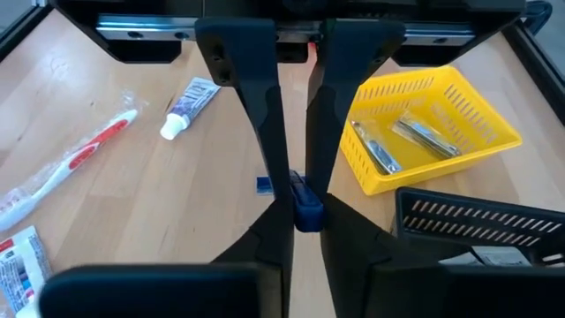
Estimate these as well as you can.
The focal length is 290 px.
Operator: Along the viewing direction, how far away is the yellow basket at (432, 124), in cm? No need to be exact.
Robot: 34 centimeters
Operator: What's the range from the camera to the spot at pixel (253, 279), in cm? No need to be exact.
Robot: 3 centimeters
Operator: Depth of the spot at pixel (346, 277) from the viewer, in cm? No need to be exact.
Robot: 7 centimeters
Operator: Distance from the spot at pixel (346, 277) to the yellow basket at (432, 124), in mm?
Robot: 317 millimeters
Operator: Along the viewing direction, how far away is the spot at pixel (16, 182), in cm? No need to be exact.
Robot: 27 centimeters
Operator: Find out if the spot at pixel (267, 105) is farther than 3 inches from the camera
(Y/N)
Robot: Y
